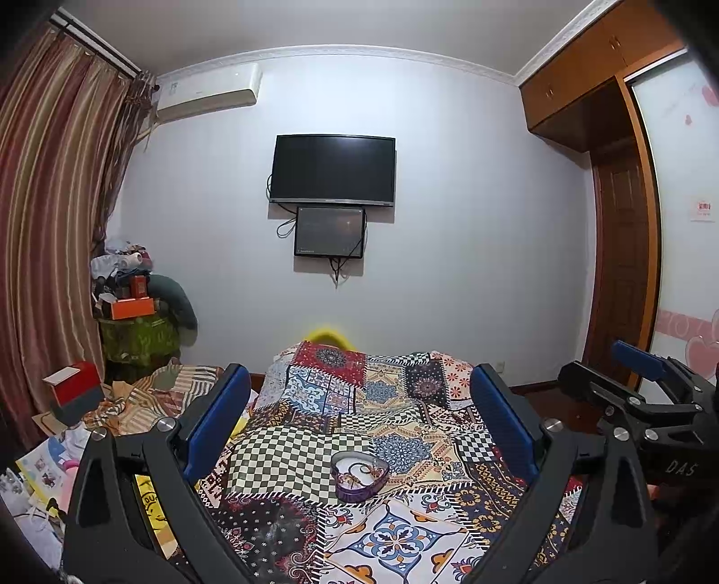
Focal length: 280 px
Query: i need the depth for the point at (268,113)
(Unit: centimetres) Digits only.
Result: 150
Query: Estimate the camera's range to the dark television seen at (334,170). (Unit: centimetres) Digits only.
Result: 149
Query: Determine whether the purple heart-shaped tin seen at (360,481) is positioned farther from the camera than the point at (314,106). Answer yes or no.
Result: no
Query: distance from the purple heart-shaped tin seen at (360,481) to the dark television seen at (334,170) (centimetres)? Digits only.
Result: 151
